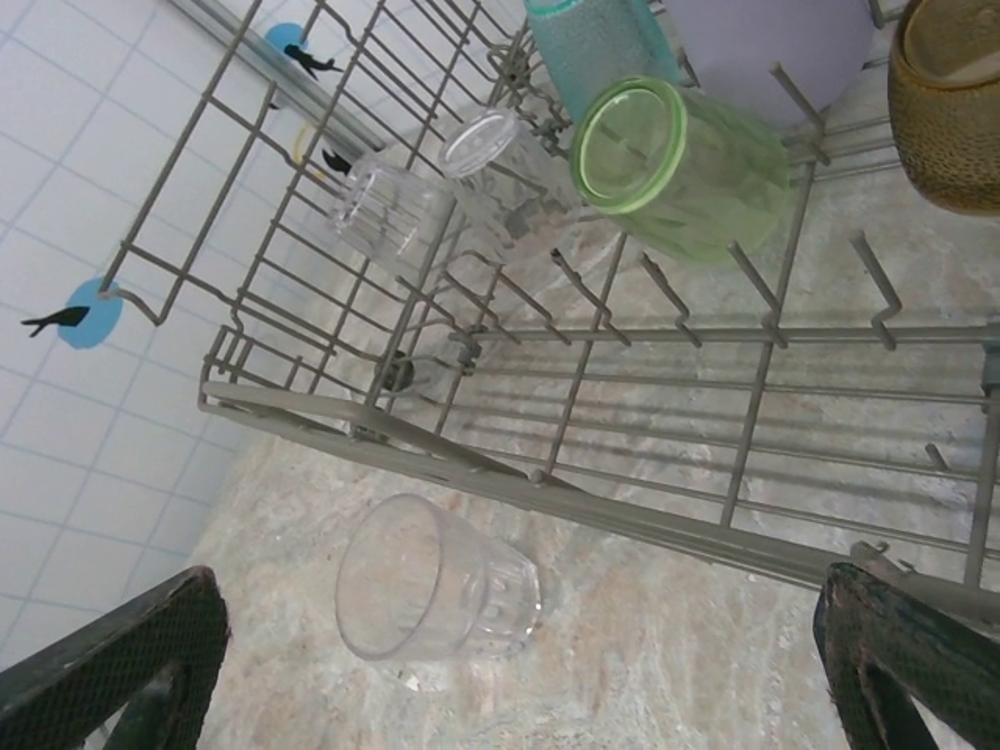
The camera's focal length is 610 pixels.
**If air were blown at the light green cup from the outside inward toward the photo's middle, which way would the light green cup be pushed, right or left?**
Left

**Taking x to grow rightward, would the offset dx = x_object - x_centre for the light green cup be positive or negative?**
Positive

